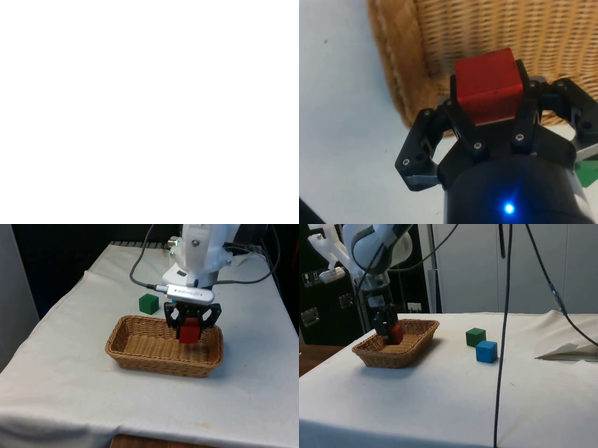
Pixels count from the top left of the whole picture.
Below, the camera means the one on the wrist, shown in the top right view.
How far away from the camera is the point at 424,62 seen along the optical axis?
302 mm

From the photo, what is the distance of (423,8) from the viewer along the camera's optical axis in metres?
0.262

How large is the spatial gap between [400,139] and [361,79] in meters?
0.114

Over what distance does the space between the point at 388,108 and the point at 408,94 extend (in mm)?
93

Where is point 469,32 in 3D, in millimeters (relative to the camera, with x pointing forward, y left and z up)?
(281, -20, 83)

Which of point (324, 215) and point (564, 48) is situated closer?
point (564, 48)

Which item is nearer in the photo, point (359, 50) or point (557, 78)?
point (359, 50)

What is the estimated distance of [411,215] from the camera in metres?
0.575

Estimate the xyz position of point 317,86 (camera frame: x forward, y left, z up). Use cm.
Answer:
(33.3, 15.3, 3.5)

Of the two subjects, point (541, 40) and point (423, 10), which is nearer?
point (423, 10)

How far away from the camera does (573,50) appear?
12.07 inches

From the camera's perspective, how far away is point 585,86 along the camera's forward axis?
33.3 centimetres

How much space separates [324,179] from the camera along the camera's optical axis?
0.463m

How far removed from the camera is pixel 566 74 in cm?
33.1

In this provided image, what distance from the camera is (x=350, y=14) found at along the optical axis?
276mm

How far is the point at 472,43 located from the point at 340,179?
1.058 ft

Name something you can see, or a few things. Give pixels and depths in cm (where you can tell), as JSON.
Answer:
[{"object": "basket", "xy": [406, 88], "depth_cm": 27.3}, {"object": "red block", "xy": [488, 84]}]

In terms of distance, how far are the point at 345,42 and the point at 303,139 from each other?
0.564 ft
